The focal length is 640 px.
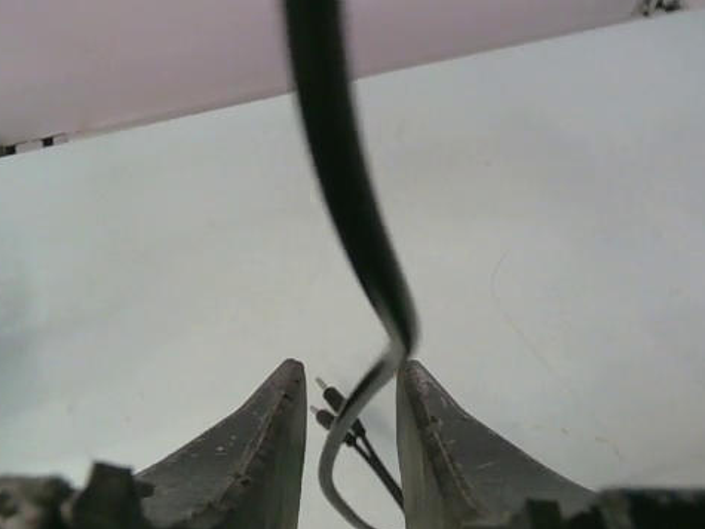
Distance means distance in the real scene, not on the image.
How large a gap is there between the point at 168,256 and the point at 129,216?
5.0 centimetres

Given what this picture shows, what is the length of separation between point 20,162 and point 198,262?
0.598 ft

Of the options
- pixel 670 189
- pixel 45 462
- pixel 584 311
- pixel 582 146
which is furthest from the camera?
pixel 582 146

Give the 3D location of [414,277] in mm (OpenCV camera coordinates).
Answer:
(40, 8, 412)

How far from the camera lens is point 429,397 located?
11.3 cm

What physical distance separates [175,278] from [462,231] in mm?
194

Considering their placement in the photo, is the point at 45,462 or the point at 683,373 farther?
the point at 683,373

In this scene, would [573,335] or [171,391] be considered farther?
[573,335]

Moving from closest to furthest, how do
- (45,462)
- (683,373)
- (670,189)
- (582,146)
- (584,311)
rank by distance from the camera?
(45,462) → (683,373) → (584,311) → (670,189) → (582,146)

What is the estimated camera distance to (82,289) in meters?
0.402

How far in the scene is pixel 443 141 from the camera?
0.507 m

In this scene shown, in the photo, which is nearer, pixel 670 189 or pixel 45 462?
pixel 45 462

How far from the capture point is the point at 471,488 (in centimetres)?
7.4

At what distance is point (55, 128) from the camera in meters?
0.574

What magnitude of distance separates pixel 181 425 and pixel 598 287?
0.268 m

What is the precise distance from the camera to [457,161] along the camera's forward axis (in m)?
0.490

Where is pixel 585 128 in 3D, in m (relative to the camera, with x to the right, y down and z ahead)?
(0.188, -0.109, 0.521)

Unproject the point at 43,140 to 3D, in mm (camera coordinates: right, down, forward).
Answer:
(-258, -103, 537)

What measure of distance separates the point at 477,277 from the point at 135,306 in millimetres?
216

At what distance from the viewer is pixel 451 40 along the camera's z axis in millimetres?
667

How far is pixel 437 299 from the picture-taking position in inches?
15.74

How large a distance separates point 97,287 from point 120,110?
0.240 metres

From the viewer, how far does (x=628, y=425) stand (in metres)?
0.342
